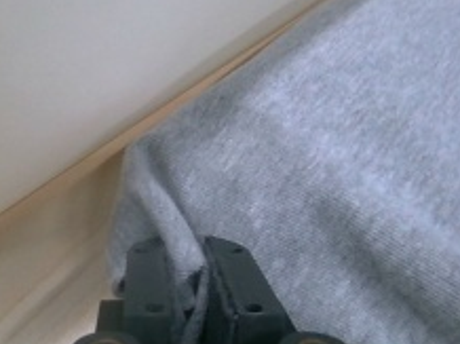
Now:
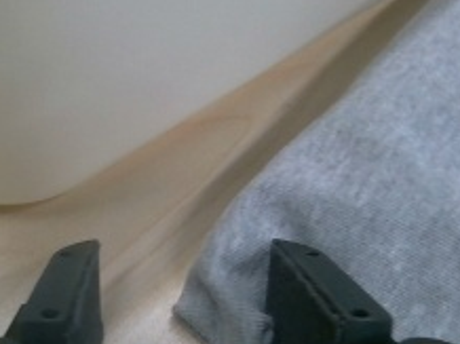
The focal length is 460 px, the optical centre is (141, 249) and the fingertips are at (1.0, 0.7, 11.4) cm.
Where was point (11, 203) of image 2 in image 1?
out of view
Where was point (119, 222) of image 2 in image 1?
[15, 271]
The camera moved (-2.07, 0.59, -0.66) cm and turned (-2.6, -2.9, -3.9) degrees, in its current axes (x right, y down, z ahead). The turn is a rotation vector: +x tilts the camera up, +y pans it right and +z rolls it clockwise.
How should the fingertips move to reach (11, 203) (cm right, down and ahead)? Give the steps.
In image 1: out of view, so can't triangulate
Depth ≈ 12.0 cm
Right of the camera = (x − centre x) × depth / focal length = (11 − 141) × 12.0 / 460 = -3.4 cm
Down from the camera = (y − centre y) × depth / focal length = (203 − 249) × 12.0 / 460 = -1.2 cm
From the fingertips = (right, down, depth) − fingertips = (-3.4, -1.2, 12.0) − (1.0, 0.7, 11.4) = (-4.4, -1.9, 0.6) cm
Would the fingertips close on that exact spot? maybe
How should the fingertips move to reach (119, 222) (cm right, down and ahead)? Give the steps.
In image 1: (15, 271)
Lens distortion: small
Without the rotation = (15, 271) rotated by (2.6, 2.9, 3.9) degrees = (39, 242)
Shift in x = 39 − 119 = -80 px
Pixels from centre = 39 − 141 = -102 px
Depth = (focal length × move right − pixels from centre × move ahead) / shift = (460 × (-2.07) − (-102) × (-0.66)) / (-80) = (-952.2 − 67.32) / (-80) = -1019.52 / (-80) = 12.7 cm
Right of the camera = (x − centre x) × depth / focal length = (119 − 141) × 12.7 / 460 = -0.6 cm
Down from the camera = (y − centre y) × depth / focal length = (222 − 249) × 12.7 / 460 = -0.7 cm
From the fingertips = (right, down, depth) − fingertips = (-0.6, -0.7, 12.7) − (1.0, 0.7, 11.4) = (-1.6, -1.4, 1.3) cm
Would the fingertips close on that exact spot? no
